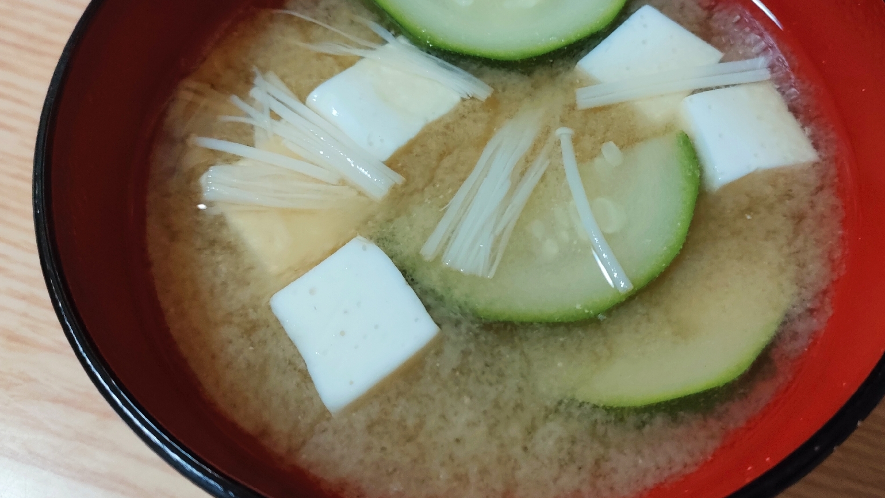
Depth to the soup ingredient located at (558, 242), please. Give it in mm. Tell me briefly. From the lens, the soup ingredient located at (558, 242) is about 139 millimetres away.
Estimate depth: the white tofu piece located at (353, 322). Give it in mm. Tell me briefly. Along the camera's viewing axis, the white tofu piece located at (353, 322) is 129 millimetres out.
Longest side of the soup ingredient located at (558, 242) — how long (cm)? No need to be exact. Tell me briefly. Judging from the image, the soup ingredient located at (558, 242) is about 4 centimetres long.
